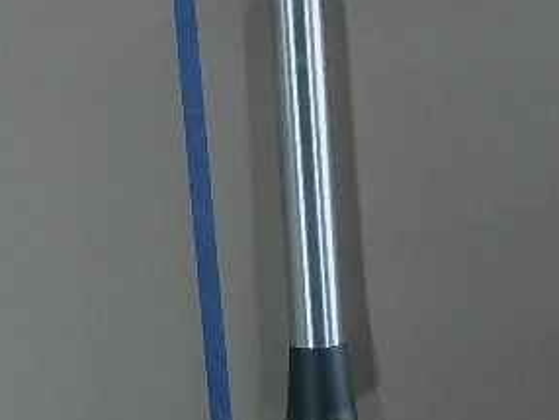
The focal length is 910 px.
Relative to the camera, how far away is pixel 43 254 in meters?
0.417

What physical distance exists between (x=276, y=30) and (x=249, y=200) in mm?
79

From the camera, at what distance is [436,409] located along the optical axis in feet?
1.411

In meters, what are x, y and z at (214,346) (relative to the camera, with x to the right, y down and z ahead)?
(-0.030, 0.063, 0.423)

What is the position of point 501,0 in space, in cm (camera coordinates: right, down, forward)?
(10.3, -9.7, 42.3)

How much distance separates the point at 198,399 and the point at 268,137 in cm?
12.5

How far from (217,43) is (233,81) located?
19mm

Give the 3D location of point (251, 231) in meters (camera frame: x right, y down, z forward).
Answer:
(-0.013, 0.010, 0.422)

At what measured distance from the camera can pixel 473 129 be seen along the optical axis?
0.425m

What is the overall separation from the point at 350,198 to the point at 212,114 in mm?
75

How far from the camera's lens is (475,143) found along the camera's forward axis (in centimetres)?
42.5

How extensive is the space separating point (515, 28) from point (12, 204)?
0.247m

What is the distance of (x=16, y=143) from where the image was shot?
41.4cm

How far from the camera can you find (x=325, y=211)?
40.8 centimetres

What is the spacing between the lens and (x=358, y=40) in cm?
42.0

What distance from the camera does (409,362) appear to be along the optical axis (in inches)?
16.87

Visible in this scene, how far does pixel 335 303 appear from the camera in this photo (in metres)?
0.408

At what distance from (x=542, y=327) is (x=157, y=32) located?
0.736 feet
